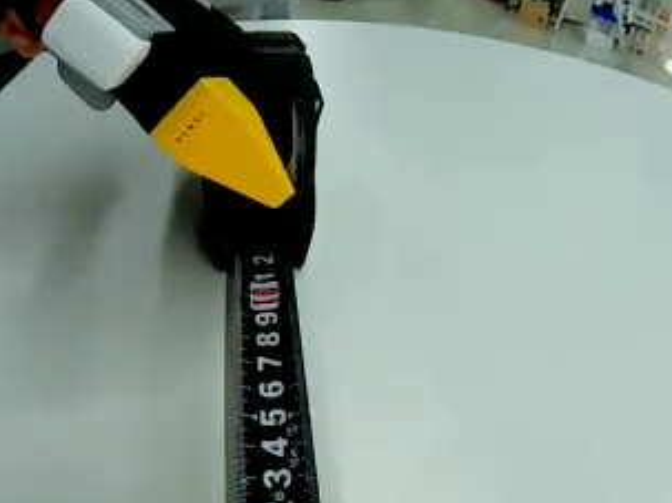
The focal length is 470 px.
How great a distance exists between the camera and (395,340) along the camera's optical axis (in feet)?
0.584

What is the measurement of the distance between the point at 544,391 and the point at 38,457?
0.189 m

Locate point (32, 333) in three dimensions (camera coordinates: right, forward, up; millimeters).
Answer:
(-125, 162, -31)

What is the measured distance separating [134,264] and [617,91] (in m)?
0.568

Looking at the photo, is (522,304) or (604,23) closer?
(522,304)

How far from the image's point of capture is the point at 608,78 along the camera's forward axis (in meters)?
0.523

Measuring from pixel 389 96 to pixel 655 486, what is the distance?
1.006 ft

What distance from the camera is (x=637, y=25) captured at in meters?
3.654

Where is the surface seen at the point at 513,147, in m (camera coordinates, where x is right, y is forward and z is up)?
(0.125, 0.309, 0.075)

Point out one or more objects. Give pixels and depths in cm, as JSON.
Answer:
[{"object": "blade", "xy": [276, 415], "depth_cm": 13.2}]

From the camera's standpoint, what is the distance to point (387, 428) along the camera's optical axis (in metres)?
0.150

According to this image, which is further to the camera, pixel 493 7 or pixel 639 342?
pixel 493 7

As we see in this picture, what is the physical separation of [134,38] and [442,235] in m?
0.163

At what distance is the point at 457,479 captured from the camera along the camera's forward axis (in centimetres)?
13.8

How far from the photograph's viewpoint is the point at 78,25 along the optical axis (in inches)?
4.51

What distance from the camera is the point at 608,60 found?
10.722ft

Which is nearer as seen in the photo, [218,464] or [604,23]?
[218,464]

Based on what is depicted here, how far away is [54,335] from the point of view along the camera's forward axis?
16.3 centimetres
